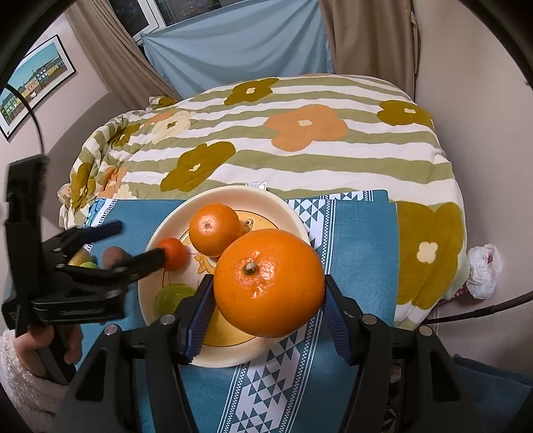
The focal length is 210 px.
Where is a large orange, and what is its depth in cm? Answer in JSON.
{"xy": [269, 275], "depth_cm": 8.7}
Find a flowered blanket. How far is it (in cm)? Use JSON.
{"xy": [319, 134], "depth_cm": 58.9}
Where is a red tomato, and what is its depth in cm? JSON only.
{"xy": [176, 254], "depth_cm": 21.8}
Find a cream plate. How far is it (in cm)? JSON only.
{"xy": [226, 346], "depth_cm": 17.2}
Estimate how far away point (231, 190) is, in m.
0.24
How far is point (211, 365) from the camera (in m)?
0.14
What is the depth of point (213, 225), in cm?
19.9
